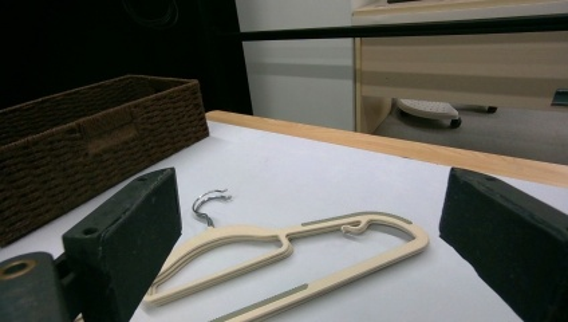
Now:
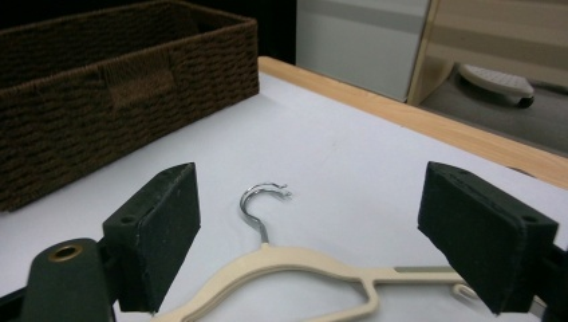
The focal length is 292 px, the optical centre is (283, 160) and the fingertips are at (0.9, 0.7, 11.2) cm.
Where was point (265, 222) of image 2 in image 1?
[211, 216]
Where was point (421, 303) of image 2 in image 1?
[320, 243]
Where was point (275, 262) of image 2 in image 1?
[216, 236]
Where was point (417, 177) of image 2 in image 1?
[328, 172]
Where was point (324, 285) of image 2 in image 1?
[254, 247]
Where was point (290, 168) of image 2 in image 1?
[232, 181]
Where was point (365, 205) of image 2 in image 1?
[287, 195]
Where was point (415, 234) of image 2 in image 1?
[325, 207]
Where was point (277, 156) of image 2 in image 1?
[223, 174]
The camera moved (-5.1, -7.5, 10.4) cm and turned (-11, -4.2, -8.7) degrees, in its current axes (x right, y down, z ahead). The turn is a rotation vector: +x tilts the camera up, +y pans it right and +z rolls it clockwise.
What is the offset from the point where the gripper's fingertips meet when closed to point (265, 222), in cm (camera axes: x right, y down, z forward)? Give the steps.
Same point in image 1: (211, 216)
Lens distortion: small
With the camera's turn undone = (211, 216) rotated by (11, 4.2, 8.7) degrees = (231, 150)
Shift in y = 150 - 222 = -72 px
Pixels from centre = 150 - 160 = -10 px
Depth = (focal length * move down - pixels from centre * move ahead) / shift = (292 * (-7.5) - (-10) * 10.4) / (-72) = (-2190 - (-104)) / (-72) = -2086 / (-72) = 29.0 cm
Right of the camera = (x - centre x) * depth / focal length = (265 - 283) * 29.0 / 292 = -1.8 cm
Down from the camera = (y - centre y) * depth / focal length = (222 - 160) * 29.0 / 292 = 6.2 cm
Offset = (right, down, depth) - fingertips = (-1.8, 6.2, 29.0) - (0.9, 0.7, 11.2) = (-2.7, 5.5, 17.8) cm
Between the fingers? no
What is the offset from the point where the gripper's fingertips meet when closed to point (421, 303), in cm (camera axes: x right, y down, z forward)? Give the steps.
Same point in image 1: (320, 243)
Lens distortion: small
With the camera's turn undone = (320, 243) rotated by (11, 4.2, 8.7) degrees = (332, 192)
Shift in y = 192 - 303 = -111 px
Pixels from centre = 192 - 160 = 32 px
Depth = (focal length * move down - pixels from centre * move ahead) / shift = (292 * (-7.5) - 32 * 10.4) / (-111) = (-2190 - 332.8) / (-111) = -2522.8 / (-111) = 22.7 cm
Right of the camera = (x - centre x) * depth / focal length = (421 - 283) * 22.7 / 292 = 10.7 cm
Down from the camera = (y - centre y) * depth / focal length = (303 - 160) * 22.7 / 292 = 11.1 cm
Offset = (right, down, depth) - fingertips = (10.7, 11.1, 22.7) - (0.9, 0.7, 11.2) = (9.8, 10.4, 11.5) cm
Between the fingers? no
